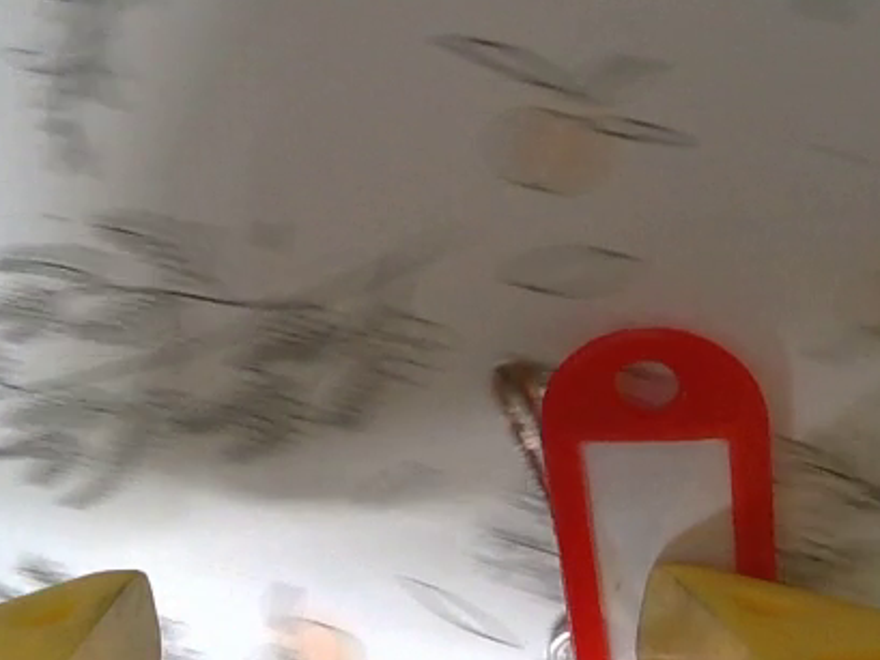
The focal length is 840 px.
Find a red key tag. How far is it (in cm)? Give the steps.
Location: (653, 415)
Opposite edges: (556, 534), (772, 517)
Apparent size = √((772 − 556)² + (534 − 517)²) = 217 px
Real size ≈ 2.3 cm
Distance = focal length × real size / apparent size = 840 × 2.3 / 217 = 8.9 cm
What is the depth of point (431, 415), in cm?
9.5
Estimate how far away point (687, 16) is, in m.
0.073
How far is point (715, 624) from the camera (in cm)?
7.6
